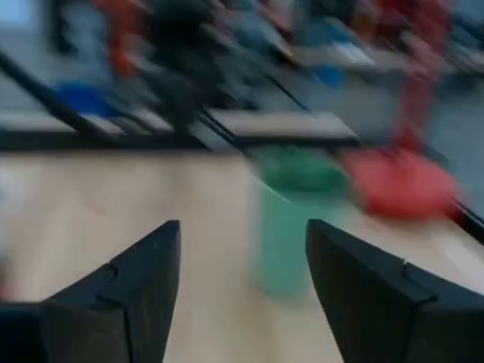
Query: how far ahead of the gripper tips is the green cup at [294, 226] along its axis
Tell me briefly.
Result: Around 5.8 inches to go.
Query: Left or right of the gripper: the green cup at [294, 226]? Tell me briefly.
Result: I'd say right.
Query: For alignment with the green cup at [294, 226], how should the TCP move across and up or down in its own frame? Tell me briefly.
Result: Move the gripper 2.3 inches right and 3.1 inches down.
